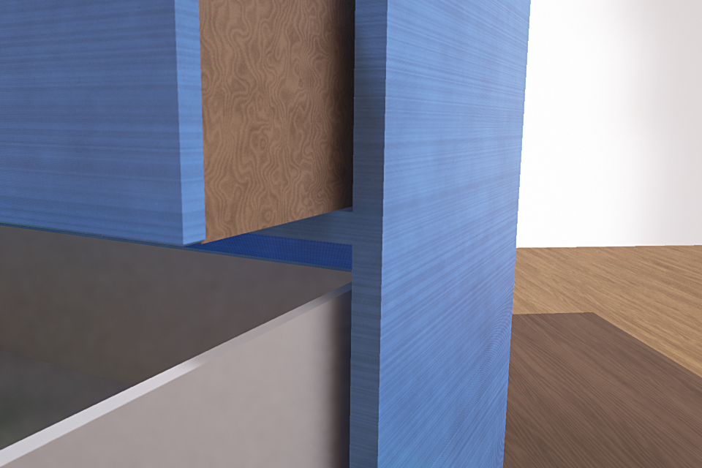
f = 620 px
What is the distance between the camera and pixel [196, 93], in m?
approximately 0.221 m
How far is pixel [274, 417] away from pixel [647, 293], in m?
approximately 4.149 m
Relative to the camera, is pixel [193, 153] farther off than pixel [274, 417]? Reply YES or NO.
NO
